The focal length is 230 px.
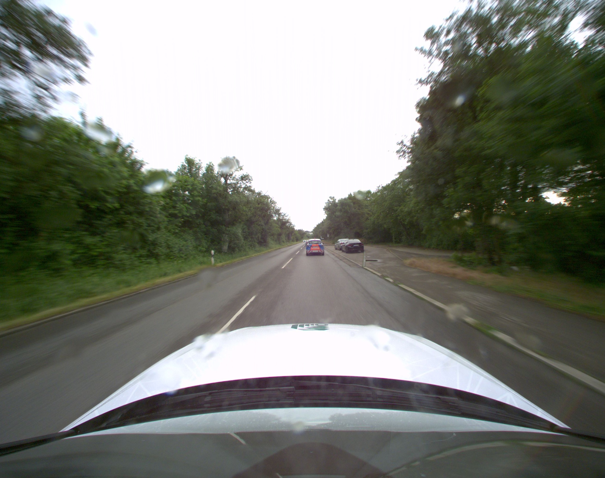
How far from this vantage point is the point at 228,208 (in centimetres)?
2110

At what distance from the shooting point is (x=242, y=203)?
21287 millimetres

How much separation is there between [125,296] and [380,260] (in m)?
12.6

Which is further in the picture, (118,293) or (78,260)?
(78,260)

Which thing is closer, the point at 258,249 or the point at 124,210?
the point at 124,210

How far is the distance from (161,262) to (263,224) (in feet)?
88.5

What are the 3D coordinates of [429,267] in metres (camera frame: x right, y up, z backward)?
(5.23, -1.26, -9.61)

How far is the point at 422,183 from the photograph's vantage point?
11229mm

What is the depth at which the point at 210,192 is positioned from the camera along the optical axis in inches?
857

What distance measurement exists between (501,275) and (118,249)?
1532 centimetres

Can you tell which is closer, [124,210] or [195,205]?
[124,210]

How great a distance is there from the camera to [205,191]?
69.3 ft

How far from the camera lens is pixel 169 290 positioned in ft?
26.2

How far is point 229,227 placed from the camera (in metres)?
24.6

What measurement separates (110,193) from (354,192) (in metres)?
53.7

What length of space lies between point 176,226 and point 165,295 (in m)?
13.0

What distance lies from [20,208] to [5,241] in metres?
1.48

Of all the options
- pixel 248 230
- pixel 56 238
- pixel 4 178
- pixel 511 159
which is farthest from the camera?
pixel 248 230

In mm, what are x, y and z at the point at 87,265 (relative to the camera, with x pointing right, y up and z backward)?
(-9749, -1229, -10081)

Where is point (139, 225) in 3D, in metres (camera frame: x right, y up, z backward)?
(-10.10, 0.75, -13.65)

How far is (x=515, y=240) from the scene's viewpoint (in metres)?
6.87

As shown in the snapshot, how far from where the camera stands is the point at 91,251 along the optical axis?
1026cm

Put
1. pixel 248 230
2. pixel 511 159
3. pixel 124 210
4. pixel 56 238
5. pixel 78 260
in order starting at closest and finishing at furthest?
pixel 511 159, pixel 56 238, pixel 78 260, pixel 124 210, pixel 248 230
